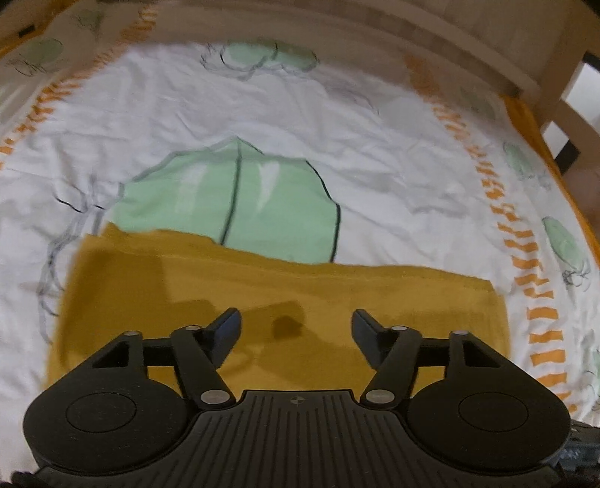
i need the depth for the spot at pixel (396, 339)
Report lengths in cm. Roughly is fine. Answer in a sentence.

Seen from the camera, the spot at pixel (396, 339) lies at a depth of 10 centimetres.

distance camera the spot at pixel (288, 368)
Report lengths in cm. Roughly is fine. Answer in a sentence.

The spot at pixel (288, 368) has a depth from the camera of 19 centimetres.

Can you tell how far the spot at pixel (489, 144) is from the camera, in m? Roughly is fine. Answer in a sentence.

The z-distance from the camera to the spot at pixel (489, 144) is 0.50 metres.

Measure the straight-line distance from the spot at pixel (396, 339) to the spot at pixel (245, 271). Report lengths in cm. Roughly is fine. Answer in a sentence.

The Euclidean distance from the spot at pixel (396, 339) to the spot at pixel (245, 271) measures 15 centimetres.

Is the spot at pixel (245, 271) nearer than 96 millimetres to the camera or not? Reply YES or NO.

NO

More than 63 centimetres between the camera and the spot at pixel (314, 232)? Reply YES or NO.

NO

